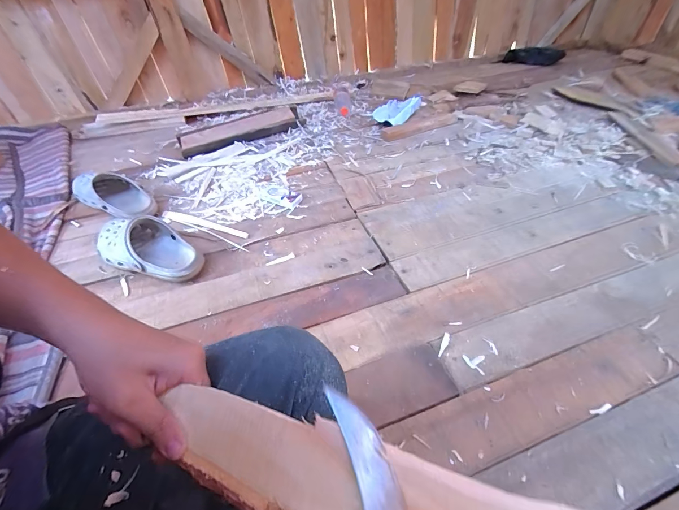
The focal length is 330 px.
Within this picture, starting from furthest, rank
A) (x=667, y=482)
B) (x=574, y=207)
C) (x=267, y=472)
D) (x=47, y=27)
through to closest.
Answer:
(x=47, y=27)
(x=574, y=207)
(x=667, y=482)
(x=267, y=472)

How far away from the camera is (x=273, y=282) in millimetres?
653

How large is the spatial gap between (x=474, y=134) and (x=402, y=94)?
40.1 centimetres

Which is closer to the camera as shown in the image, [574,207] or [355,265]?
[355,265]

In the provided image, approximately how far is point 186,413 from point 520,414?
17.81 inches

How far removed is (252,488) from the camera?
222mm

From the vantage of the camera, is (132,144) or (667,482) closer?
(667,482)

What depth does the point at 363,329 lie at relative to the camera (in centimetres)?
57.3

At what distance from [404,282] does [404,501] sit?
469 mm

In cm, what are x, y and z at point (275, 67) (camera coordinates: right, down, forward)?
(-27.0, -79.0, 137.2)

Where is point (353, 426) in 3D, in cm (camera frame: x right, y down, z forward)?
(0.9, 11.7, 22.2)

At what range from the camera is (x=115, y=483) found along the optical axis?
0.789 ft

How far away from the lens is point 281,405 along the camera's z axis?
9.70 inches

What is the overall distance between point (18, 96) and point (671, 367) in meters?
1.90

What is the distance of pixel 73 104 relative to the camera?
1.20 meters

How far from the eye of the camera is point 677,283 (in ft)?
2.00

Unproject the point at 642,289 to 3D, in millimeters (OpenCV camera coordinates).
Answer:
(559, 64, 602)

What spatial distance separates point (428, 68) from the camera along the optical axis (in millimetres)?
1524

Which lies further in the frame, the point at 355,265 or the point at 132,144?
the point at 132,144

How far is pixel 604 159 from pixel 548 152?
0.14m

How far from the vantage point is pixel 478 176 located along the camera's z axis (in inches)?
35.56

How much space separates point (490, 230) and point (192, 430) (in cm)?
69.9

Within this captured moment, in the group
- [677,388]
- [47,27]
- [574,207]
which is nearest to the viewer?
[677,388]
